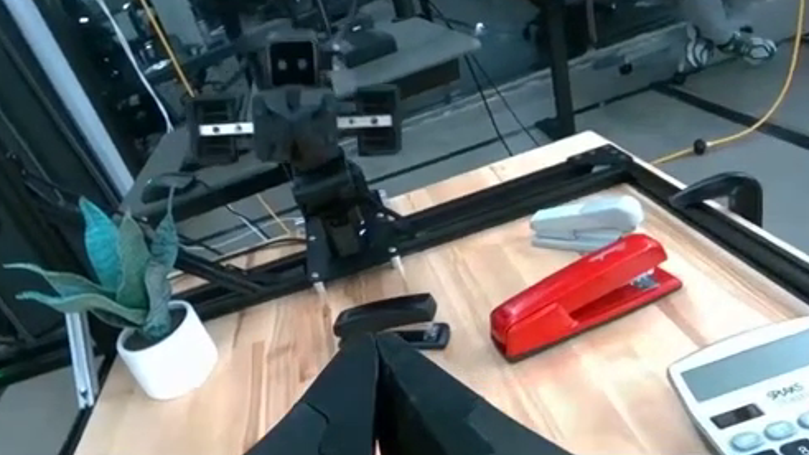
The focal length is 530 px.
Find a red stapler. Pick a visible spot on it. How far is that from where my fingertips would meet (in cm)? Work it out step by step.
Where the fingertips would meet: pixel (380, 354), depth ≈ 10.9 cm
Red stapler: pixel (612, 281), depth ≈ 47.6 cm
Ahead = object depth - fingertip depth = 47.6 - 10.9 = 36.7 cm
Right of the fingertips ≈ 24.3 cm
Down from the fingertips ≈ -0.3 cm
Straight-line distance = sqrt(ahead^2 + right^2 + down^2) = sqrt(36.7^2 + 24.3^2 + (-0.3)^2) = 44.0 cm
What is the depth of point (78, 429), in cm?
62.4
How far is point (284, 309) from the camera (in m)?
0.692
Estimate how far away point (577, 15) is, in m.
3.257
